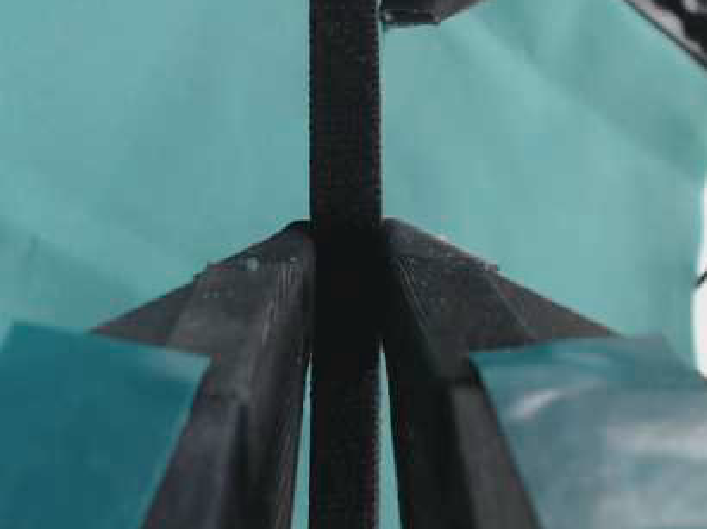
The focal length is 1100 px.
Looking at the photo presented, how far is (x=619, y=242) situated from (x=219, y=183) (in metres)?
0.257

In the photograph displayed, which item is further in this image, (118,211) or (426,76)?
(426,76)

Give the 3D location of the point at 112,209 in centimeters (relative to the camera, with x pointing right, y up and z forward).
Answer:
(-9.5, 2.2, 43.0)

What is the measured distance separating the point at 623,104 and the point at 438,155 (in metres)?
0.179

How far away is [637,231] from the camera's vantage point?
635mm

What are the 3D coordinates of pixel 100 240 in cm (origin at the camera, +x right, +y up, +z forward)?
(-9.8, 0.9, 42.1)

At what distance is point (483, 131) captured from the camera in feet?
1.936

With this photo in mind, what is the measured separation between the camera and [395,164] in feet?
1.770

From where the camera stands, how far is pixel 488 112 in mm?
599

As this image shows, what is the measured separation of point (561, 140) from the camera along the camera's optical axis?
0.629 meters

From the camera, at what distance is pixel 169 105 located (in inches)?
18.53

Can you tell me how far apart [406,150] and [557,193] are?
4.15 inches

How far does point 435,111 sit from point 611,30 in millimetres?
198

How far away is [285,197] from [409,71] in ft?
0.418

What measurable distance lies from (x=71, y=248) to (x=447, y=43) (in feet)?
0.901

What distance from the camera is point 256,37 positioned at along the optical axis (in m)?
0.520

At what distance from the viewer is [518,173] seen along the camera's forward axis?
0.593 meters

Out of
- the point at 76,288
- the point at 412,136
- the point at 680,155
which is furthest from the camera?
the point at 680,155

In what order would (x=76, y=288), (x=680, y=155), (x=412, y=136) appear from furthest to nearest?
(x=680, y=155) > (x=412, y=136) > (x=76, y=288)

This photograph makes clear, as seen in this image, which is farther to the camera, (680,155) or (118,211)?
(680,155)

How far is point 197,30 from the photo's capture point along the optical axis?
49.9 centimetres

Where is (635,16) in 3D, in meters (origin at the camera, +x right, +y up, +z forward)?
(0.192, 0.169, 0.745)

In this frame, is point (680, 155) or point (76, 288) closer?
point (76, 288)
